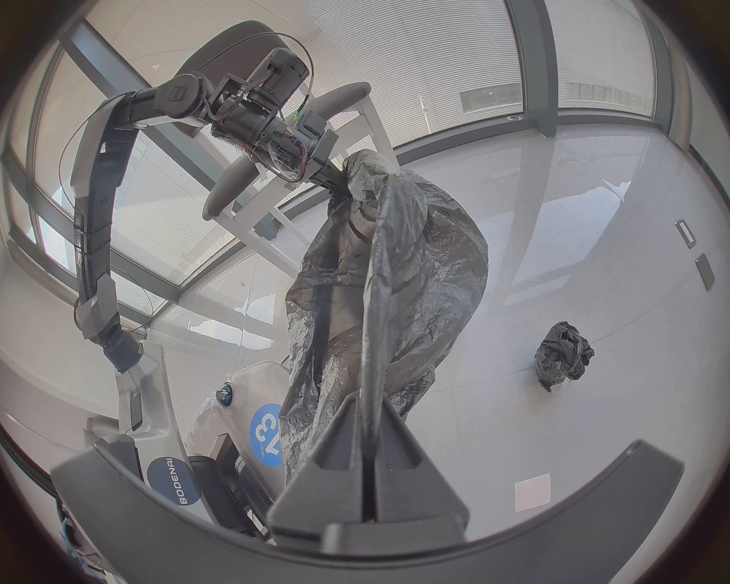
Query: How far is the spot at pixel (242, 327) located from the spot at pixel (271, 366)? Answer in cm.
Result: approximately 58.3 centimetres
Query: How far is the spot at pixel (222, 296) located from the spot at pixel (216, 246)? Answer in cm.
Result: approximately 43.2 centimetres
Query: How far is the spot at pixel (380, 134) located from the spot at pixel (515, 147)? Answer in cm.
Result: approximately 71.2 centimetres
